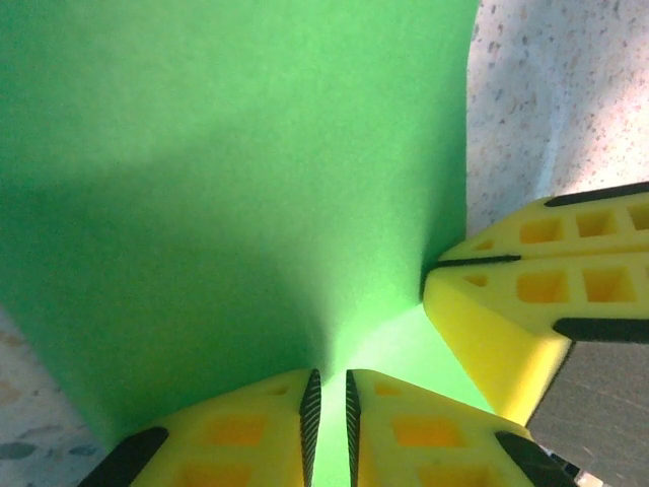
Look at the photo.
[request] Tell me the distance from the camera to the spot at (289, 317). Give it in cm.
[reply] 8.0 centimetres
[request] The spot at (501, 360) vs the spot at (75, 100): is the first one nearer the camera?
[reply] No
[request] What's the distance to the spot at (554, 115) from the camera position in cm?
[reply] 12.6 centimetres
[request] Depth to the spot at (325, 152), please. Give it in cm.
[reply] 7.2 centimetres
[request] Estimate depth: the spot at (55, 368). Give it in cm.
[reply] 5.5 centimetres
